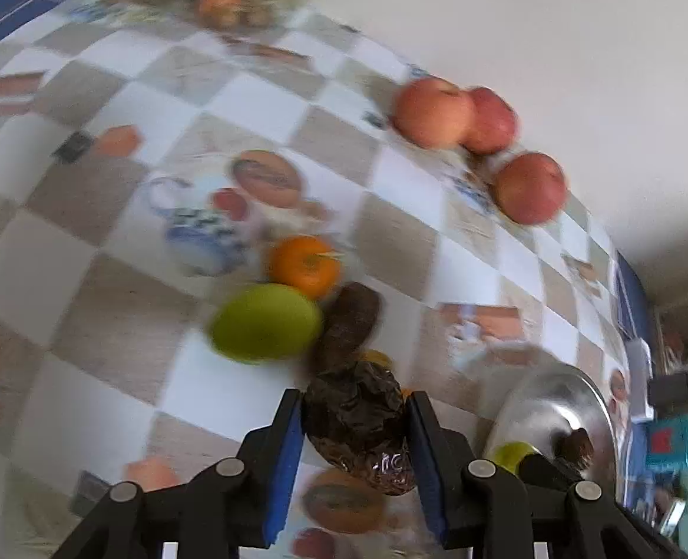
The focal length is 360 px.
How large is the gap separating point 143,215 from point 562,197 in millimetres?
358

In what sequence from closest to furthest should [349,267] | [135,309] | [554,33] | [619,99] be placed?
[135,309], [349,267], [554,33], [619,99]

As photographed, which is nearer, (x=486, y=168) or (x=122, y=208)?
(x=122, y=208)

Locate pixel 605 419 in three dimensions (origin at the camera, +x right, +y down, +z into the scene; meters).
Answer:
(0.257, 0.133, 0.268)

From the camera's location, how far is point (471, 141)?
0.341m

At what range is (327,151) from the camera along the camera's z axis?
0.835 ft

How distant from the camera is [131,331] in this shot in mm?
157

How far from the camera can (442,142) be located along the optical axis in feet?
0.975

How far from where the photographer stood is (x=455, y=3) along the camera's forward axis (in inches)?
12.08

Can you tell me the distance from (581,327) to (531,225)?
12.3cm

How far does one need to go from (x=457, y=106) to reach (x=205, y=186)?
0.217 metres

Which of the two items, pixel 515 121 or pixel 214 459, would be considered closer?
pixel 214 459

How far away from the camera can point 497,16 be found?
303 mm

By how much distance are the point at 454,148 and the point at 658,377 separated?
410 millimetres

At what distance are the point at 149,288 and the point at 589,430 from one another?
0.386 metres

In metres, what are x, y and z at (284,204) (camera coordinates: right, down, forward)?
(-0.037, -0.048, 0.224)

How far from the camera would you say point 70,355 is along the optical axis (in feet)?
0.449

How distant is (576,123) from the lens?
37.5 cm

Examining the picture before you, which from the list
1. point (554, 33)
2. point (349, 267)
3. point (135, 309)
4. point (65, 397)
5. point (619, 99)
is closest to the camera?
point (65, 397)

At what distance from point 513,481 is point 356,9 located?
0.458m

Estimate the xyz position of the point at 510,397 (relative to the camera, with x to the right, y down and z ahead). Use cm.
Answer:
(11.0, 7.7, 21.1)

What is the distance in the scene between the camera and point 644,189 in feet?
1.313

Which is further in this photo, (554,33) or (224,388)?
(554,33)
